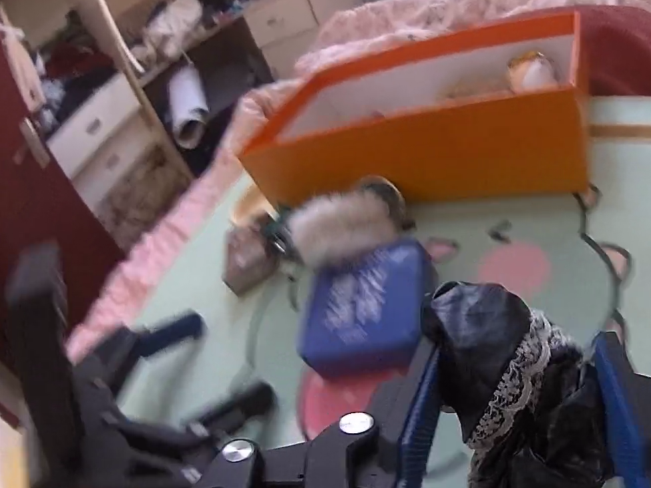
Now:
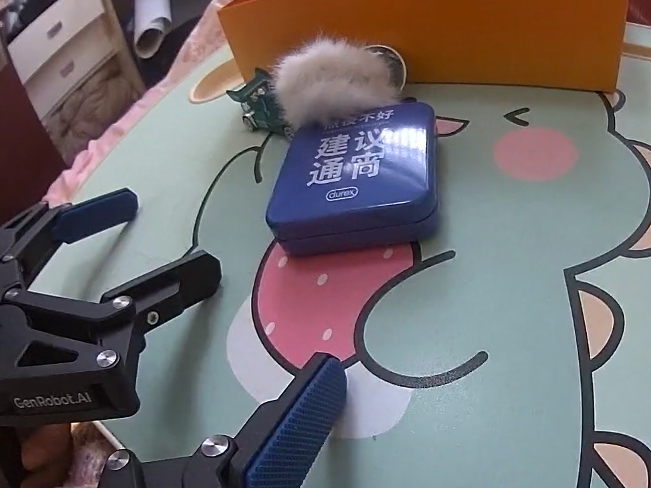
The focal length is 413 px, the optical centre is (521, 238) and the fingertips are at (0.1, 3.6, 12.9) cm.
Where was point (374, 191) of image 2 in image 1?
[377, 328]
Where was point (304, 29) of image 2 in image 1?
[311, 169]
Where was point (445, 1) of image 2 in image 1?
[422, 138]
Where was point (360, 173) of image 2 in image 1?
[365, 314]
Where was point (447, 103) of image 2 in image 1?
[441, 224]
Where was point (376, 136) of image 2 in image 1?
[377, 277]
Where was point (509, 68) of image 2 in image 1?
[490, 184]
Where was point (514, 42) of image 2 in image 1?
[489, 163]
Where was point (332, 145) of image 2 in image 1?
[342, 287]
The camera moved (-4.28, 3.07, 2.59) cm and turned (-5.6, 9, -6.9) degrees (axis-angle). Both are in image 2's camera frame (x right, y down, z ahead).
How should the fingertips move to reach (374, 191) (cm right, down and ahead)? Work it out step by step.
In image 1: (377, 328)
Lens distortion: too large to triangulate
Estimated depth ≈ 13.2 cm
Right of the camera ≈ -4.9 cm
Down from the camera ≈ -1.6 cm
Offset = (right, down, depth) - fingertips = (-4.9, -1.6, 13.2) - (0.1, 3.6, 12.9) = (-5.0, -5.2, 0.3) cm
Is that point where the fingertips would close? no
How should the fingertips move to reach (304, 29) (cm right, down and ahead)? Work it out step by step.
In image 1: (311, 169)
Lens distortion: too large to triangulate
Estimated depth ≈ 18.4 cm
Right of the camera ≈ -12.0 cm
Down from the camera ≈ -11.6 cm
Offset = (right, down, depth) - fingertips = (-12.0, -11.6, 18.4) - (0.1, 3.6, 12.9) = (-12.1, -15.2, 5.5) cm
Is that point where the fingertips would close? no
